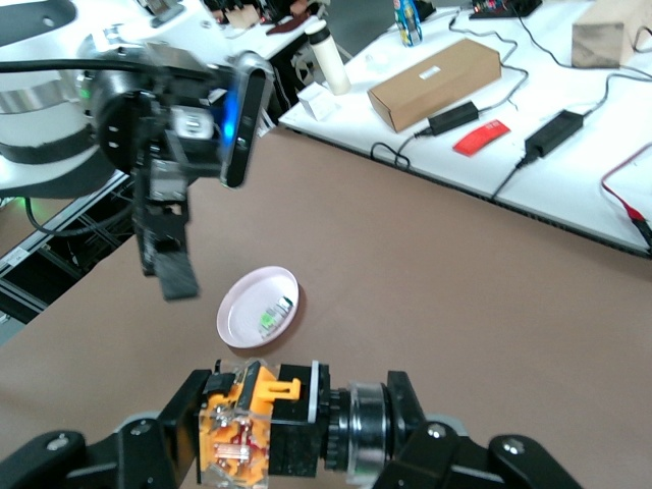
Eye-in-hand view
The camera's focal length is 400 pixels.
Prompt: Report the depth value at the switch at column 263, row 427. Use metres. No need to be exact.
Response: approximately 0.13 m

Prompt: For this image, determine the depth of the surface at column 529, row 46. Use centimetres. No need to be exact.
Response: approximately 103 cm

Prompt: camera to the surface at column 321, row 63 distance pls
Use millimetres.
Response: approximately 1237 mm

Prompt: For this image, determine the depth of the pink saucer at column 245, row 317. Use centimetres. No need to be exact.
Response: approximately 80 cm

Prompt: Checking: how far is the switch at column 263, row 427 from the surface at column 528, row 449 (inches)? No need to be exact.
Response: approximately 3 in

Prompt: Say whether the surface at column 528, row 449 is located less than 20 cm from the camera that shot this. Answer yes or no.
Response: yes

